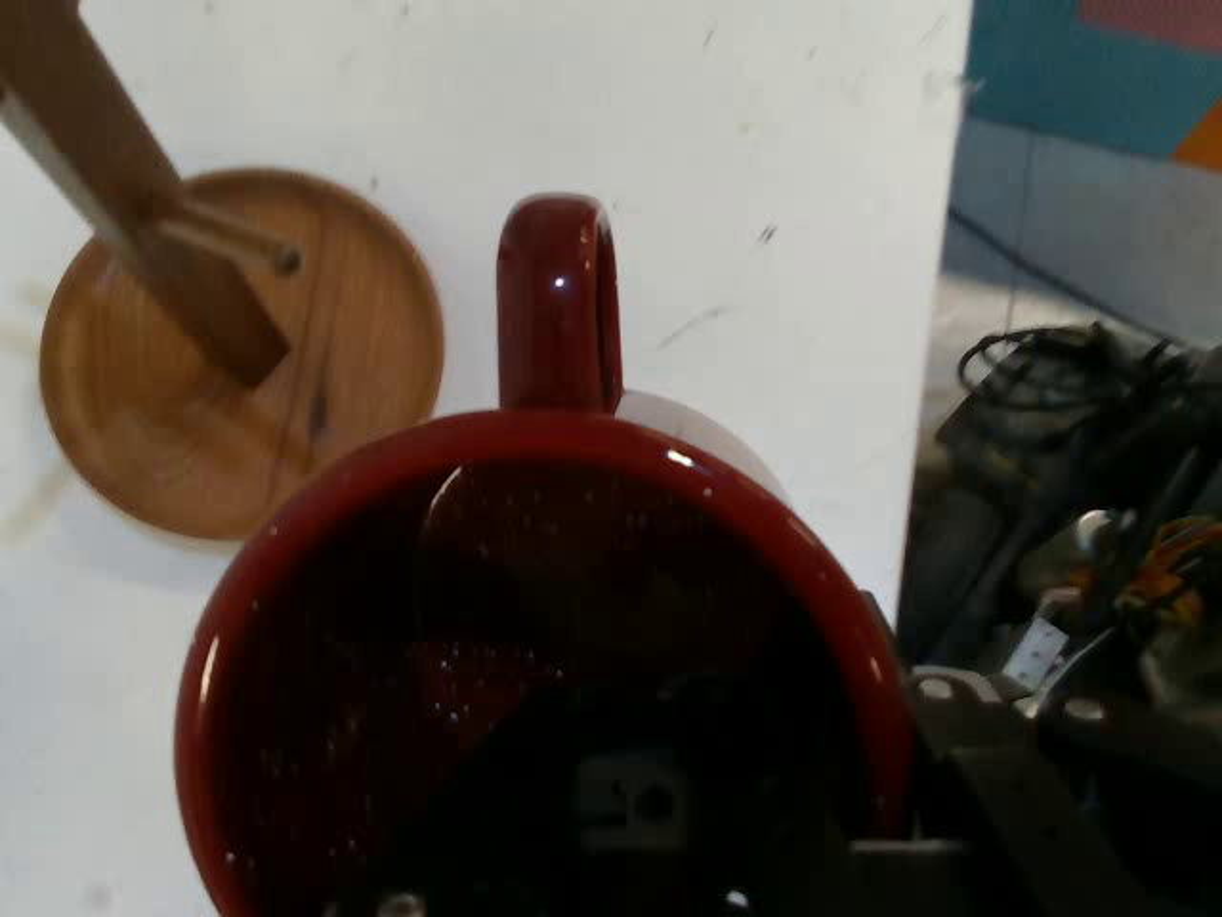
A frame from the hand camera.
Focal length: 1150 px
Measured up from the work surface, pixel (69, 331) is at 1.7 centimeters.
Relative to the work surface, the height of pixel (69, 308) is 1.8 centimeters.
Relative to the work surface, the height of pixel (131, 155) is 15.8 centimeters.
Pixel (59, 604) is 0.0 centimeters above the work surface.
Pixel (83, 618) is 0.0 centimeters above the work surface.
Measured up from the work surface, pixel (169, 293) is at 8.2 centimeters.
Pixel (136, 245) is 12.3 centimeters above the work surface.
